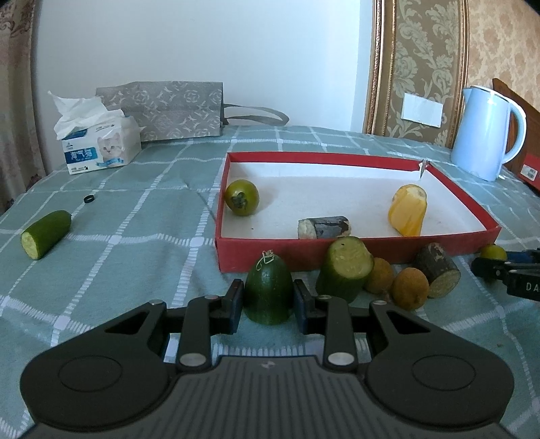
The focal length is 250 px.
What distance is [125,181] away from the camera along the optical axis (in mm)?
328

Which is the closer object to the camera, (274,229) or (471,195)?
(274,229)

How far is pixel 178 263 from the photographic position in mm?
199

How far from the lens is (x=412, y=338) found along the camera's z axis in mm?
63

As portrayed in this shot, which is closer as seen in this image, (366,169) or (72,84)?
(366,169)

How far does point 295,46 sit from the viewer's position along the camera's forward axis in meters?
0.64

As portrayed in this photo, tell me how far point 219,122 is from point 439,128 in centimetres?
75.1

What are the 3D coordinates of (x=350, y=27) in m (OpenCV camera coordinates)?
(0.266, -0.636, 0.600)

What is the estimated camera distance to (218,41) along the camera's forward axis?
24.45 inches

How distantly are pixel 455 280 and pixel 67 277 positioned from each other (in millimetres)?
332

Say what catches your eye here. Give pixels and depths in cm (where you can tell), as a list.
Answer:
- green fruit [242, 197]: 24.0 cm
- tissue box [101, 149]: 34.8 cm
- grey bag [172, 110]: 46.0 cm
- red box [303, 255]: 18.4 cm
- small black ring [88, 199]

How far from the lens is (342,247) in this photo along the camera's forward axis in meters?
0.17

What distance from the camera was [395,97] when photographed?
2.128ft

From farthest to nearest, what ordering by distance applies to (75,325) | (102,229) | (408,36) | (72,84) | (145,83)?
(72,84), (408,36), (145,83), (102,229), (75,325)

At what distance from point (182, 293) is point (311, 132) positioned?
51.6 cm

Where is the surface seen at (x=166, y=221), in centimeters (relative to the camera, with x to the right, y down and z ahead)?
(-10.5, -0.4, 24.8)

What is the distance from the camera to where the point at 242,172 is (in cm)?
33.3

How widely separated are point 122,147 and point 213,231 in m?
0.27
